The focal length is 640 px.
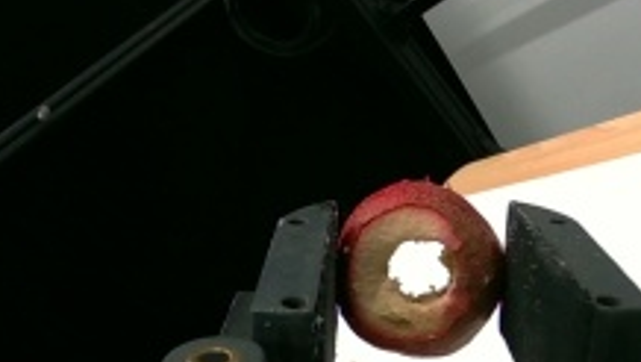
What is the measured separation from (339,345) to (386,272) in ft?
1.451

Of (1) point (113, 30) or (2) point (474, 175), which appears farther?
(1) point (113, 30)

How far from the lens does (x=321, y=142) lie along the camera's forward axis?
1.630 meters

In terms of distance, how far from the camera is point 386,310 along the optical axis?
0.085 metres

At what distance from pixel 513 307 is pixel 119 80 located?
1.415 meters

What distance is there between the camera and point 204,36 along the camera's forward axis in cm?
153.3

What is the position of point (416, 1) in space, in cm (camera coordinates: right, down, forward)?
(22.4, -41.4, 149.3)

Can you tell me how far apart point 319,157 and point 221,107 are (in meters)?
0.268

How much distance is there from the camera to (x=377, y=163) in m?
1.697

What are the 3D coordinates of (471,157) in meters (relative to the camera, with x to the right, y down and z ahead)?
(0.405, -0.061, 1.686)

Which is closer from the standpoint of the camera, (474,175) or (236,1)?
(474,175)

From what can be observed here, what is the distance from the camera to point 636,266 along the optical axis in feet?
1.054

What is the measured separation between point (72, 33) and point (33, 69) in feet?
0.362

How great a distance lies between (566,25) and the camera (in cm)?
163.3

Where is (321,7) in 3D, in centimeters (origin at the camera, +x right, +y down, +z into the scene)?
(0.7, -42.8, 161.6)

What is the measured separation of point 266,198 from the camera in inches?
60.30

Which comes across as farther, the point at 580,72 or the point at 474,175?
the point at 580,72

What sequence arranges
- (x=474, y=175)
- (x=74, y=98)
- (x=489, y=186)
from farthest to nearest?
(x=74, y=98)
(x=474, y=175)
(x=489, y=186)

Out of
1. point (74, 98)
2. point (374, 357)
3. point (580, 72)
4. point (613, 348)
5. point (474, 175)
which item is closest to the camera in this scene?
point (613, 348)

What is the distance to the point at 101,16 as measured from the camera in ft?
4.627

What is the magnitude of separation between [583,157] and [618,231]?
149 millimetres

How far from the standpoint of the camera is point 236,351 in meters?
0.070

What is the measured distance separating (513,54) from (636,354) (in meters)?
1.815
